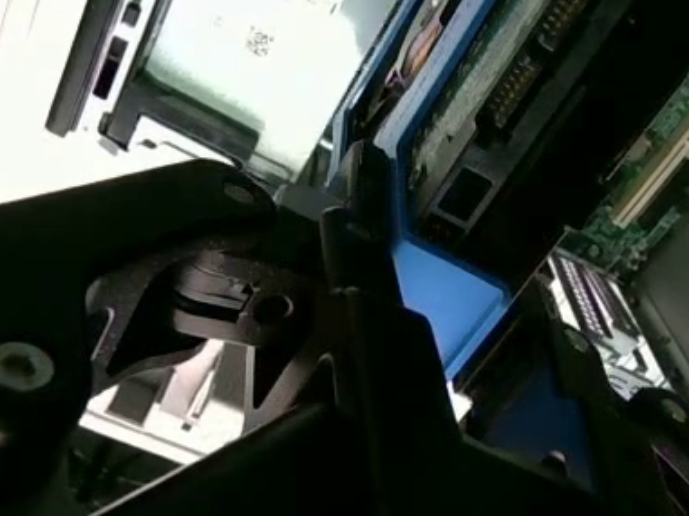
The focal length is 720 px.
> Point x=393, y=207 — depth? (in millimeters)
135 mm
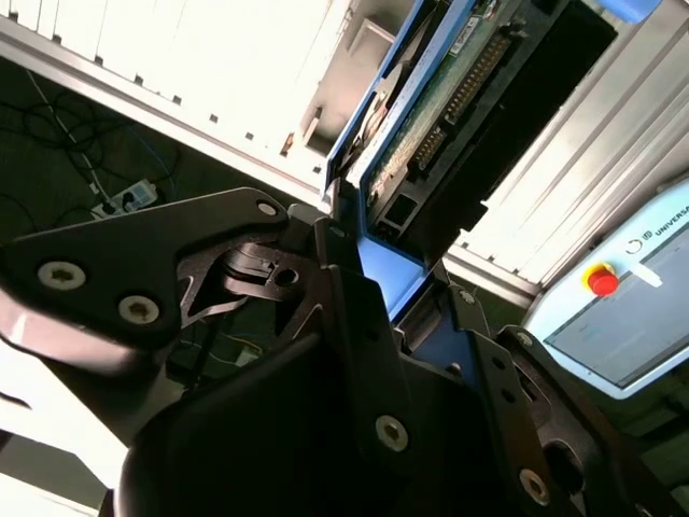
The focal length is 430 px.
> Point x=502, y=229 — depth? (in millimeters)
503 mm
